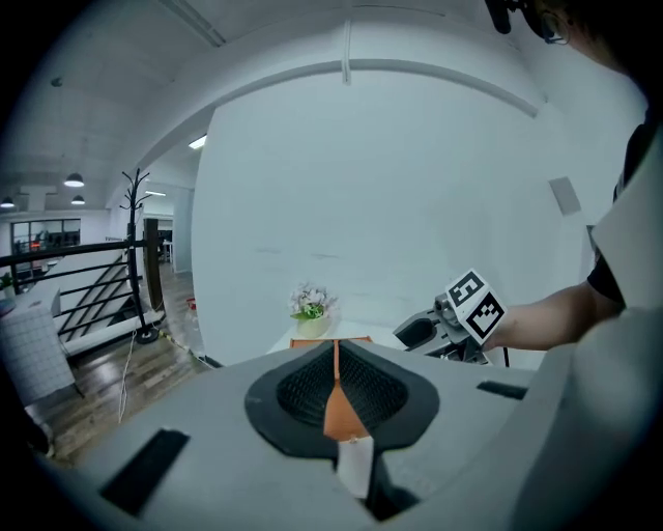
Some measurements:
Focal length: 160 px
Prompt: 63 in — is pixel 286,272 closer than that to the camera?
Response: yes

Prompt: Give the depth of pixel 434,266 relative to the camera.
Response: 24.1 in

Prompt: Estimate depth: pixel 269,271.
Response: 31.1 in

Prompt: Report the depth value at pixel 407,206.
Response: 23.9 in

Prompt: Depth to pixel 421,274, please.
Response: 24.8 in

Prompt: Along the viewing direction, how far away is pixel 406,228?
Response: 24.5 in

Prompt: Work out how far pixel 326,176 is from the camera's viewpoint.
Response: 26.2 in

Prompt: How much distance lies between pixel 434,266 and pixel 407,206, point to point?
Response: 11.1 in

